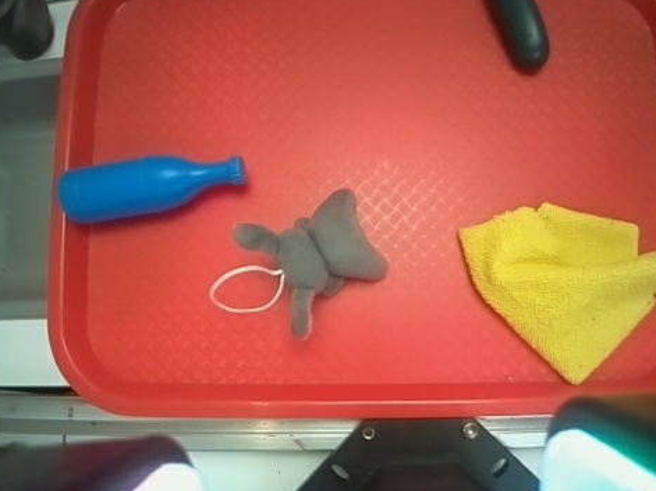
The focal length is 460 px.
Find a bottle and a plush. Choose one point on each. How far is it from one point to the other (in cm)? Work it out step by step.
Bottle: pixel (145, 185), depth ≈ 26.3 cm
Plush: pixel (325, 251), depth ≈ 25.9 cm
Offset across the image ≈ 11.3 cm
Depth offset = 26.3 - 25.9 = 0.4 cm
Straight-line distance = √(offset across the image² + depth offset²) = √(11.3² + 0.4²) = 11.3 cm
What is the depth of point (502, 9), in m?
0.284
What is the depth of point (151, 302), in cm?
28.5
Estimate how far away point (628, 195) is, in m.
0.293
